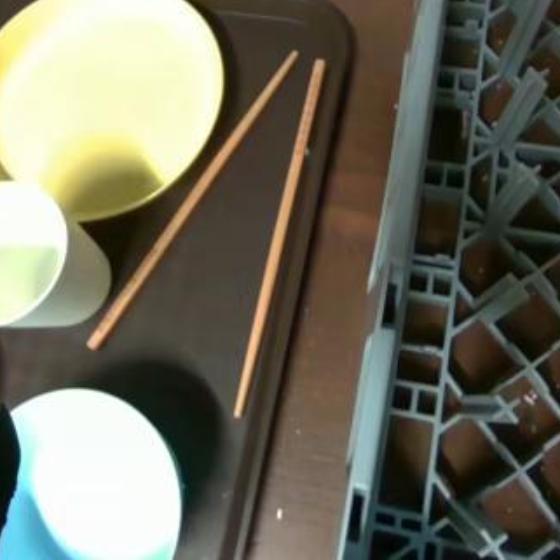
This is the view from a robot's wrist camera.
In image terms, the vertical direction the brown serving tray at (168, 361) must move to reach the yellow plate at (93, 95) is up.
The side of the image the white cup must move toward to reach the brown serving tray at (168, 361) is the right.
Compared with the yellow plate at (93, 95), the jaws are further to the right in the image.
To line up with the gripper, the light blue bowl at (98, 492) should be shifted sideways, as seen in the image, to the right.
